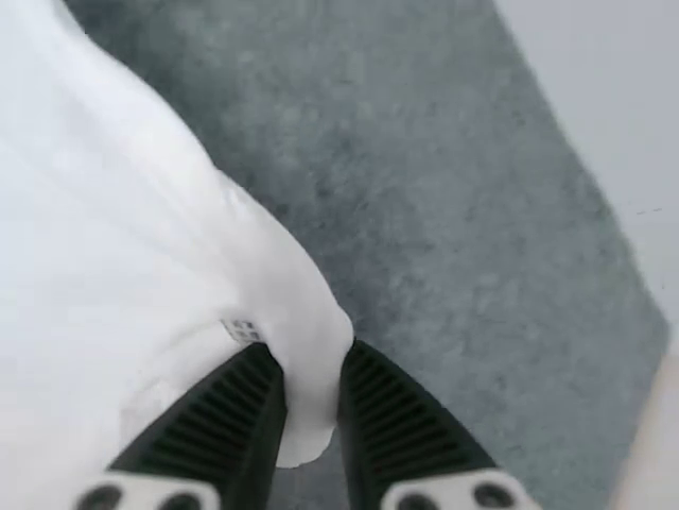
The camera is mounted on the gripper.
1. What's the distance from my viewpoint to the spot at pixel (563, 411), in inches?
about 13.1 inches
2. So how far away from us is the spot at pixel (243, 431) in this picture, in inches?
about 3.6 inches
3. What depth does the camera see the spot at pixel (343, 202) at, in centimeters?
about 22.9 centimeters
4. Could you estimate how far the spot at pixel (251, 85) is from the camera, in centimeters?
about 20.4 centimeters
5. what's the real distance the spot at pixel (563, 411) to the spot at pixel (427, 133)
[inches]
about 8.5 inches
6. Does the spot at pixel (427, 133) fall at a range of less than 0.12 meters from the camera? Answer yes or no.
no
